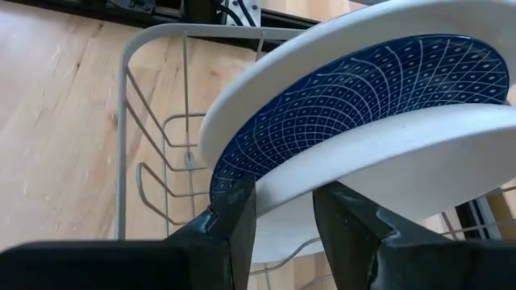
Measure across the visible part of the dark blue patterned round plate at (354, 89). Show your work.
Physical span ≈ 14.5 cm
Opposite edges: (226, 145), (499, 54)
Apparent span = √((499 − 226)² + (145 − 54)²) = 288 px
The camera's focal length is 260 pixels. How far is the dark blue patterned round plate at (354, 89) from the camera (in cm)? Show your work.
Depth = focal length × physical span / apparent span = 260 × 14.5 / 288 = 13.1 cm
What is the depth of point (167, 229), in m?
0.255
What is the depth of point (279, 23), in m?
0.415
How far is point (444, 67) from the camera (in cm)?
12.7
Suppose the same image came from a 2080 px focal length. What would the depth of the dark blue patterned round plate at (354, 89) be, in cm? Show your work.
Depth = focal length × physical span / apparent span = 2080 × 14.5 / 288 = 104.7 cm
